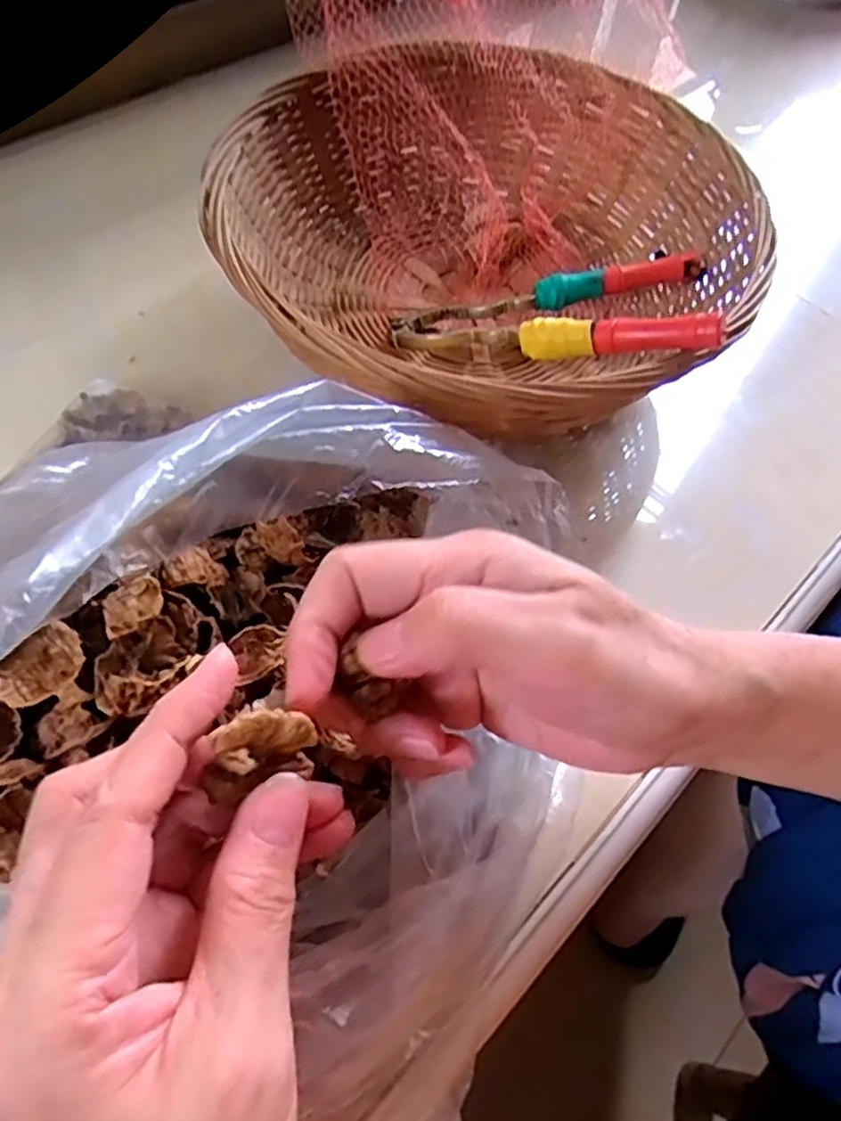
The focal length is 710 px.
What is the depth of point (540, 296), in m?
0.364
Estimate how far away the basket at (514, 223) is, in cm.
36.7
